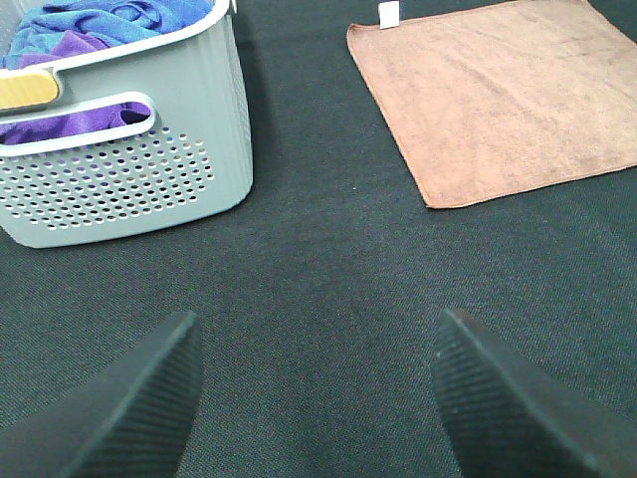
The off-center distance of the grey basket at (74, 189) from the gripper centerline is 19.0 cm left.
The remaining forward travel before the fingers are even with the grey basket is 28.0 cm.
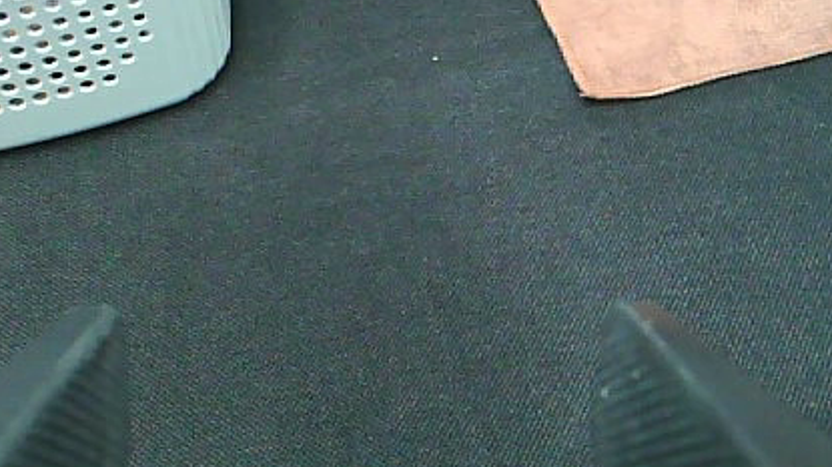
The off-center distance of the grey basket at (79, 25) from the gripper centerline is 11.1 cm left.
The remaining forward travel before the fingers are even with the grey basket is 29.5 cm.
